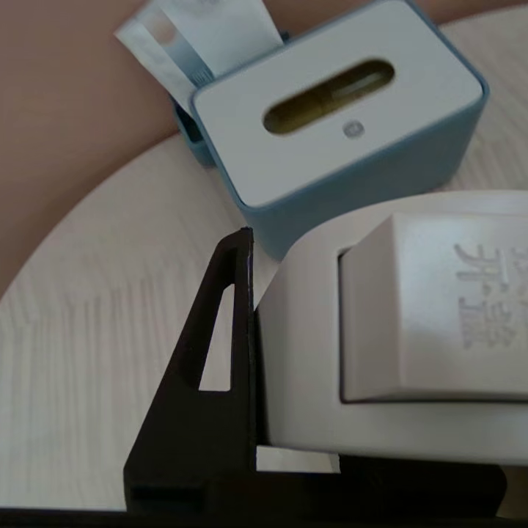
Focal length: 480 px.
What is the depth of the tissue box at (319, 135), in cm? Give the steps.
True size ≈ 17.5 cm
Endpoints: (225, 181), (468, 64)
Size in the image = √((468 - 225)² + (181 - 64)²) = 270 px
Distance = focal length · true size / size in the image = 480 · 17.5 / 270 = 31.1 cm
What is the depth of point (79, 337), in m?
0.390
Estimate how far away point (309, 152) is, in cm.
30.5
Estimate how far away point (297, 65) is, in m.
0.340
